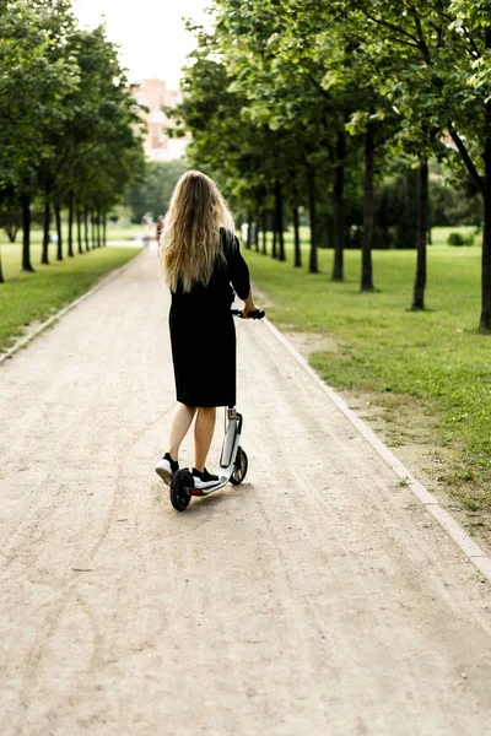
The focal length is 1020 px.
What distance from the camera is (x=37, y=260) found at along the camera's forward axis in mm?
49656

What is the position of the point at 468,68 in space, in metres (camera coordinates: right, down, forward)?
(3.06, -4.12, 14.02)

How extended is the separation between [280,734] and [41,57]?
23.2m

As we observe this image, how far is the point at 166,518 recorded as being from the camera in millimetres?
6117

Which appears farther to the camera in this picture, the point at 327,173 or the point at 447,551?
the point at 327,173

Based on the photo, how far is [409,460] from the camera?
764 cm

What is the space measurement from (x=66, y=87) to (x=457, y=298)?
35.3ft

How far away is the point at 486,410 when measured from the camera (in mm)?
9531

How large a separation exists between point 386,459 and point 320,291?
63.2ft

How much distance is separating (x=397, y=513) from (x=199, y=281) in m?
1.86

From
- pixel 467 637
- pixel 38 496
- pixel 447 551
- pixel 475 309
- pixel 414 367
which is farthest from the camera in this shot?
pixel 475 309

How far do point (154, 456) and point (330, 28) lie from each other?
1092 centimetres

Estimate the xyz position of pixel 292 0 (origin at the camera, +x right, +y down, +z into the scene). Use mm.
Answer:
(754, -5866, 16281)

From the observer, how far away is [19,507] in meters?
6.31

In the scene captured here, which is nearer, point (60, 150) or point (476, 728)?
point (476, 728)

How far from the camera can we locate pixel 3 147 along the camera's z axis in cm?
2486

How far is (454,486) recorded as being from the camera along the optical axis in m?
6.86

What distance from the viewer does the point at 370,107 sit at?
899 inches

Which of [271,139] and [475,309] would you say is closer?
[475,309]

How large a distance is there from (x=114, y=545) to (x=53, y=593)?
0.80m

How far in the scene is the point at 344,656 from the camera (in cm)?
406

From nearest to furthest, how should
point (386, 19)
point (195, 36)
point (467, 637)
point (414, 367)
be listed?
point (467, 637), point (414, 367), point (386, 19), point (195, 36)

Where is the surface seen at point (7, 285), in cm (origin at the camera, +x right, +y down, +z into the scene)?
(-661, -231, 2841)
